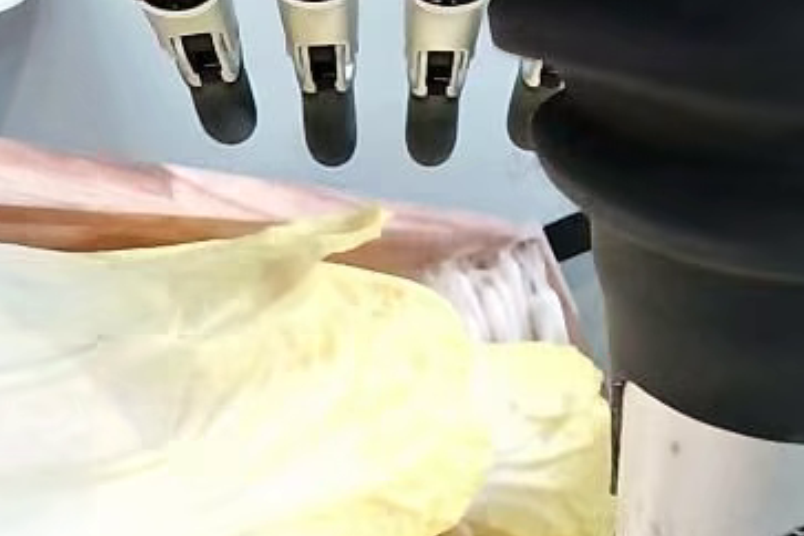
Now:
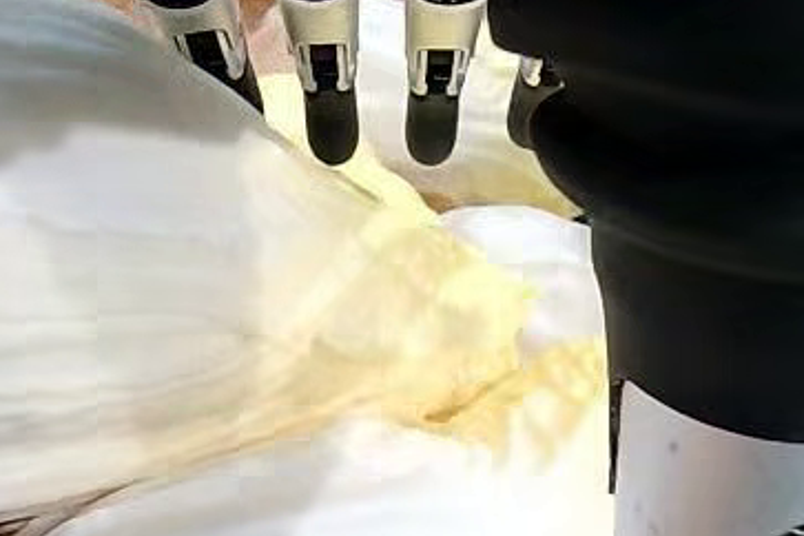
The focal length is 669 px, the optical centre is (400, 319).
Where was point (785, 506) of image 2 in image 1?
on the gripper
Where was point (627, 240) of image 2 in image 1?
on the gripper
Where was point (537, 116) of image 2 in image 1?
on the gripper
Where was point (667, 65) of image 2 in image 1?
on the gripper
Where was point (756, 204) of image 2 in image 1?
on the gripper
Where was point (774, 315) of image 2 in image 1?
on the gripper
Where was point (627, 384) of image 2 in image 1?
on the gripper
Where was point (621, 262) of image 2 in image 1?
on the gripper
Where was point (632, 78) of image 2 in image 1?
on the gripper
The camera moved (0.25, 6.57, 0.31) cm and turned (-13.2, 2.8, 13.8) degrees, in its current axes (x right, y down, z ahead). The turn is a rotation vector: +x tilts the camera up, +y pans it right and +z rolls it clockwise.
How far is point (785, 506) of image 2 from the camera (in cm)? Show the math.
In image 1: it moves with the camera, so can't triangulate
Depth by eye ≈ 7.7 cm
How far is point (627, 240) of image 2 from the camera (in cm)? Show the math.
In image 1: it moves with the camera, so can't triangulate
Depth by eye ≈ 6.6 cm
